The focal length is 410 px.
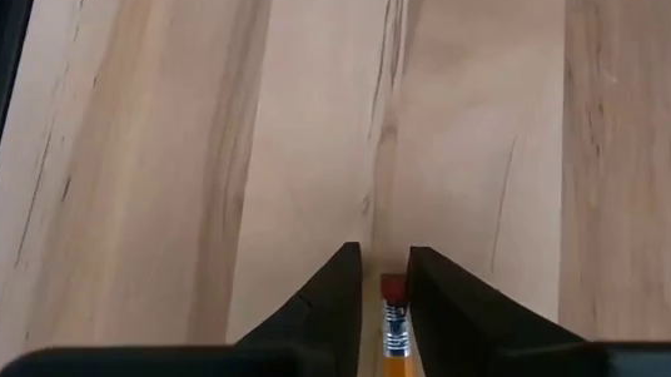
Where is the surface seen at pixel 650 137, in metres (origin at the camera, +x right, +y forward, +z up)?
(0.075, 0.093, 0.012)

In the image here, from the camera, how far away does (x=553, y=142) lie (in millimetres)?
98

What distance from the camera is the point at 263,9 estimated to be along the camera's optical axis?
121mm

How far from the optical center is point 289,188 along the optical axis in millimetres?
111

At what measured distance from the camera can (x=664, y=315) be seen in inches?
3.46

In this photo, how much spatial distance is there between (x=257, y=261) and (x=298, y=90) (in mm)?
48

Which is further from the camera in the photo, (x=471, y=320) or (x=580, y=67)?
(x=580, y=67)

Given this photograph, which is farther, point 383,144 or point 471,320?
point 383,144

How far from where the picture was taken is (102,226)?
12.2 cm

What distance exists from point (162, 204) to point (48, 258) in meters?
0.041

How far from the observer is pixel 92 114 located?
5.06 inches

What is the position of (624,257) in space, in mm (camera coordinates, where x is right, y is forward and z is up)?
(67, 91, -16)

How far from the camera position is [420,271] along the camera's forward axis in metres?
0.089

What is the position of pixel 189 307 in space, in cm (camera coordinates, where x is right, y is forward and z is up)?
(-4.0, 11.3, -3.3)

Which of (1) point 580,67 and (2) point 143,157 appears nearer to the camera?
(1) point 580,67

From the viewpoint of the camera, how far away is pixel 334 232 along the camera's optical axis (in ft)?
0.351

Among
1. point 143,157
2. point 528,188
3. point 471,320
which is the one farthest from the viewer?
point 143,157

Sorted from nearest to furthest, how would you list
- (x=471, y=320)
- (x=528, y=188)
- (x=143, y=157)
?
(x=471, y=320), (x=528, y=188), (x=143, y=157)

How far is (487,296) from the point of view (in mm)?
73

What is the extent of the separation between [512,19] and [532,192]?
4.5cm

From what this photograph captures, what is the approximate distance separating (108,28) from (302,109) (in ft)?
0.236

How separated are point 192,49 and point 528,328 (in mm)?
115

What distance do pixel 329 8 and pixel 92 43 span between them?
0.078 metres
